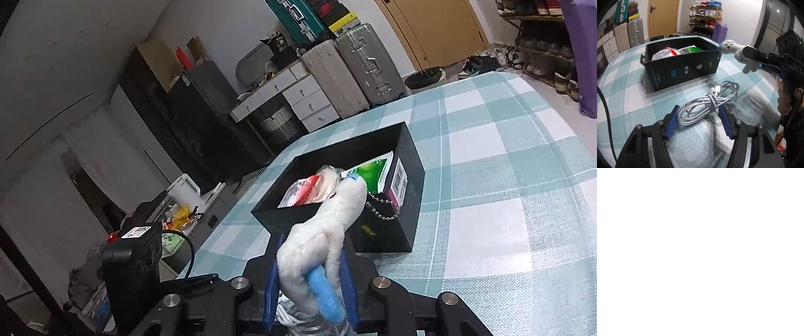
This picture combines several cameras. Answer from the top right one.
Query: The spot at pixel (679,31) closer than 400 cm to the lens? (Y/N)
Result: Y
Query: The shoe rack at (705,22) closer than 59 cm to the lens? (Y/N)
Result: N
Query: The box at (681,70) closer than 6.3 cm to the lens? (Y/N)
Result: N
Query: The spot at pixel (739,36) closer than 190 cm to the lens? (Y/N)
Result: Y
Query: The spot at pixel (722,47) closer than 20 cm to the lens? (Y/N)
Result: Y
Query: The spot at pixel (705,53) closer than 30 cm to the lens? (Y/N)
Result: Y
